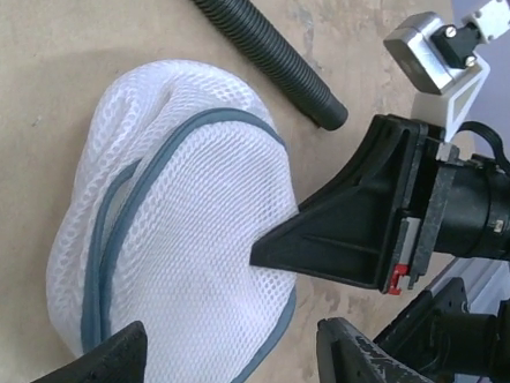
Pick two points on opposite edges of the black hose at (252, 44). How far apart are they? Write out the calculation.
Actual size ≈ 2.6 cm
Opposite edges: (242, 54), (272, 27)
Apparent size = √((272 − 242)² + (54 − 27)²) = 40 px
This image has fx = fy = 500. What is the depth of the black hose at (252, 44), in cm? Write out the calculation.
Depth = focal length × actual size / apparent size = 500 × 2.6 / 40 = 32.5 cm
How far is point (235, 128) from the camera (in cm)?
24.5
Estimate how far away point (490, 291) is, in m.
0.677
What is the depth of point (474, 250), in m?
0.302
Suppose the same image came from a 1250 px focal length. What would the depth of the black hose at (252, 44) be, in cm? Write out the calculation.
Depth = focal length × actual size / apparent size = 1250 × 2.6 / 40 = 81.2 cm
